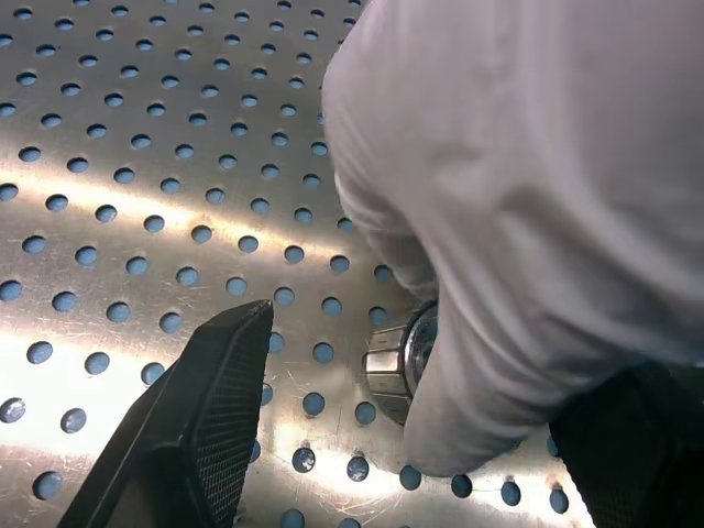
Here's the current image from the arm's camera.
Can you tell how far point <405, 118> is from the camera, in centimeters? Answer in a sentence.
Answer: That's 6.9 cm.
Is the camera closer to point <37, 59> than to point <63, 334>? True or false?
Answer: false
Estimate how far point <63, 334> lies from point <579, 290> in the physical scene. (in centimeters) Tell me briefly.
Answer: Estimated: 14.6 cm.
Determine whether point <131, 262> or point <263, 132> is closer to the camera. Answer in a sentence.
Answer: Point <131, 262> is closest.
Report the depth value at point <524, 315>. (in centimeters) Answer in a sentence.
Answer: The depth is 6.1 cm.
Work out how far point <263, 132> is from point <524, 315>. (in centimeters) Tell me briefly.
Answer: Around 15.4 cm, point to point.
